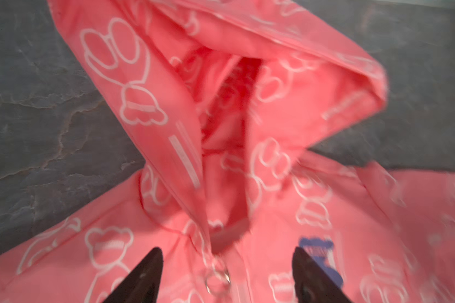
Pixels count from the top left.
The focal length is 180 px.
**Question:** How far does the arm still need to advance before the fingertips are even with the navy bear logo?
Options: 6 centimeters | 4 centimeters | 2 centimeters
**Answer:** 6 centimeters

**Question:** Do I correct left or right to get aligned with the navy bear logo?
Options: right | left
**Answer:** right

